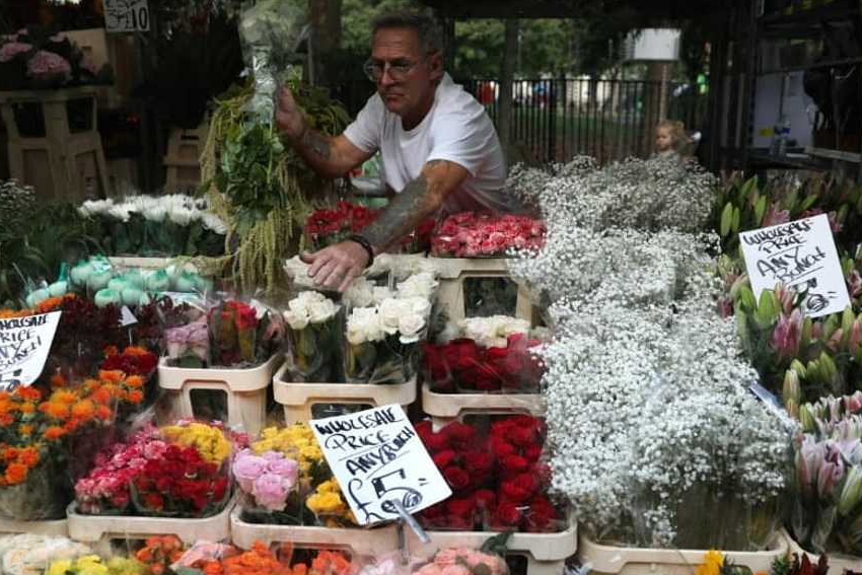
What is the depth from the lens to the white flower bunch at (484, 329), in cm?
231.1
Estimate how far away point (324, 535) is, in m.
1.697
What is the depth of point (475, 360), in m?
2.049
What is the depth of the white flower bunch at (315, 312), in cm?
202.5
